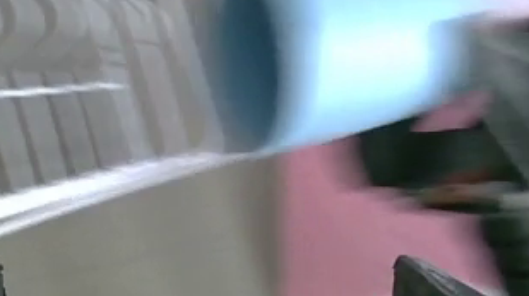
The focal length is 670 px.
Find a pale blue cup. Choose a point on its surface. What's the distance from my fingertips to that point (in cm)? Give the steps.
Where the fingertips would meet: at (194, 274), depth ≈ 14.9 cm
Pale blue cup: at (331, 45), depth ≈ 22.2 cm
Ahead = object depth - fingertip depth = 22.2 - 14.9 = 7.3 cm
Right of the fingertips ≈ 4.6 cm
Down from the fingertips ≈ -6.6 cm
Total distance = sqrt(ahead^2 + right^2 + down^2) = sqrt(7.3^2 + 4.6^2 + (-6.6)^2) = 10.9 cm
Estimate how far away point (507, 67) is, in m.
0.28
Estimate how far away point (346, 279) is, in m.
0.67
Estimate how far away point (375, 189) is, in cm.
34.1
